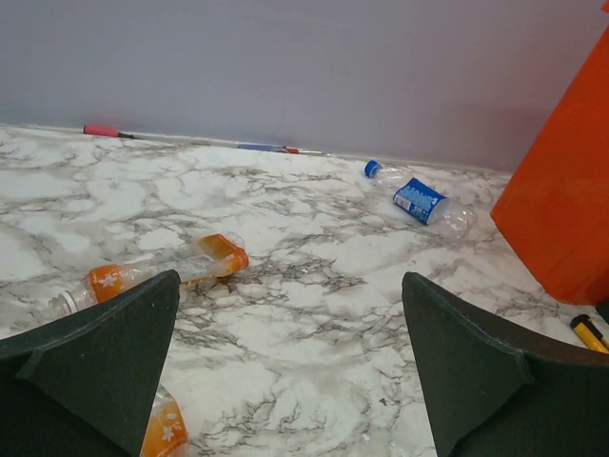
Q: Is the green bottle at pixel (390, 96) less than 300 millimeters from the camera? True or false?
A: I'd need a view that shows the green bottle, and this one doesn't.
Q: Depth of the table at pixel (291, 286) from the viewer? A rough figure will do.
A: 499 millimeters.
